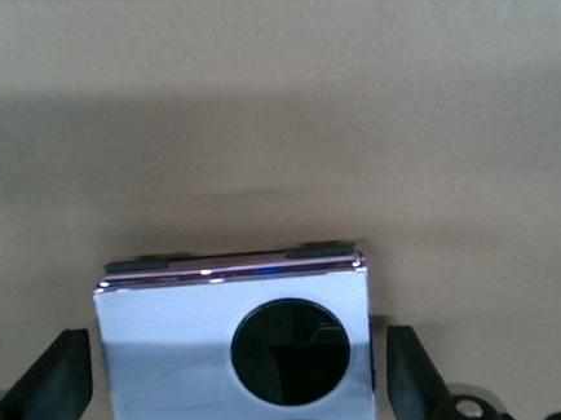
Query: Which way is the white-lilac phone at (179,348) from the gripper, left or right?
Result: Left.
